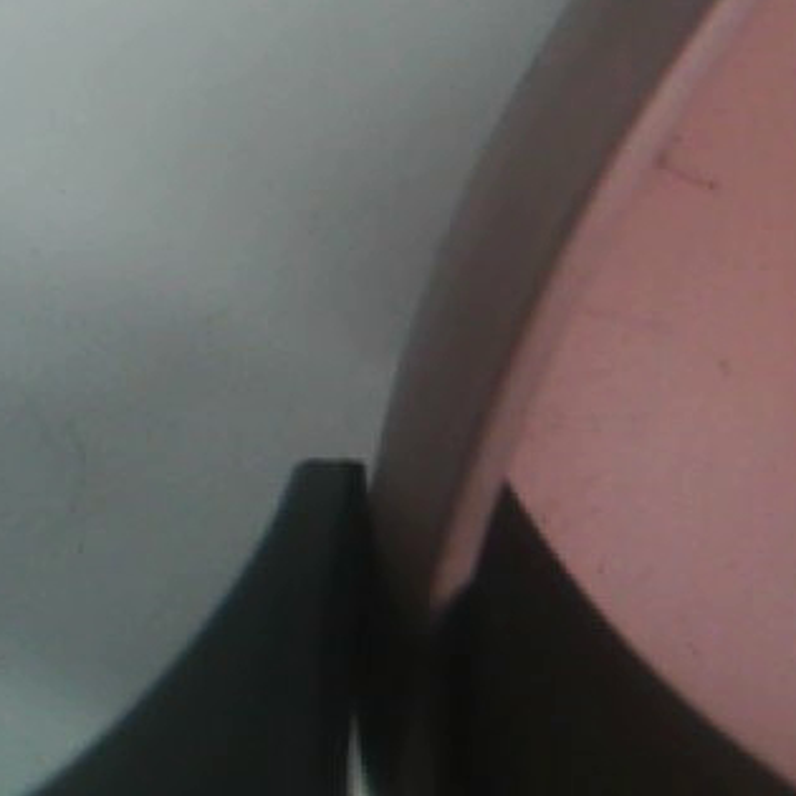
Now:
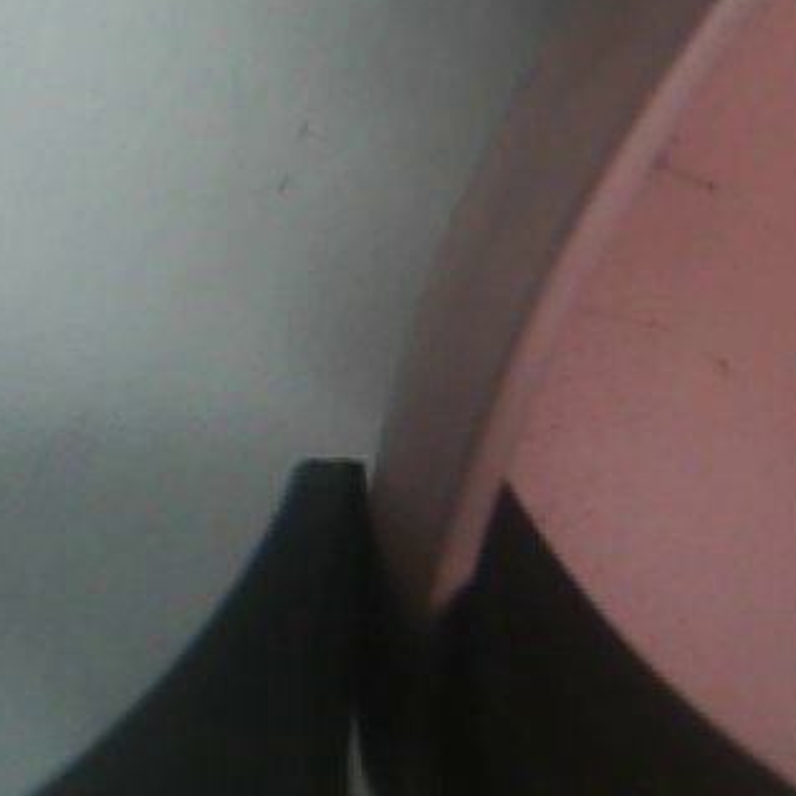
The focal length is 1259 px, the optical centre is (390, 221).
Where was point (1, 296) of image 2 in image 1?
[397, 151]
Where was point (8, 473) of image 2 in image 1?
[400, 292]
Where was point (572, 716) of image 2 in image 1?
on the gripper
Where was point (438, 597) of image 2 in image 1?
on the gripper
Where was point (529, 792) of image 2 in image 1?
on the gripper
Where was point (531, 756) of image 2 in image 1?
on the gripper
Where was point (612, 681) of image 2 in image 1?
on the gripper
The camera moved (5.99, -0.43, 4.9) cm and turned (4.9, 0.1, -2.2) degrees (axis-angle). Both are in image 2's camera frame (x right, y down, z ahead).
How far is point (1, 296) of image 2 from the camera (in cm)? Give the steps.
Same point in image 1: (397, 151)
Lens distortion: small
Without the rotation = (397, 151) rotated by (-4.9, -0.1, 2.2) degrees = (395, 259)
Disparity in x = 395 - 1 = 394 px
Pixels from centre = 395 - 390 = 5 px
Depth = (focal length × move right - pixels from centre × move ahead) / disparity = (1259 × 5.99 - 5 × 4.9) / 394 = (7541.41 - 24.5) / 394 = 7516.91 / 394 = 19.1 cm
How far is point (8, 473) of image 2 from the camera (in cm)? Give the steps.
Same point in image 1: (400, 292)
Lens distortion: small
Without the rotation = (400, 292) rotated by (-4.9, -0.1, 2.2) degrees = (393, 401)
Disparity in x = 393 - 8 = 385 px
Pixels from centre = 393 - 390 = 3 px
Depth = (focal length × move right - pixels from centre × move ahead) / disparity = (1259 × 5.99 - 3 × 4.9) / 385 = (7541.41 - 14.7) / 385 = 7526.71 / 385 = 19.5 cm
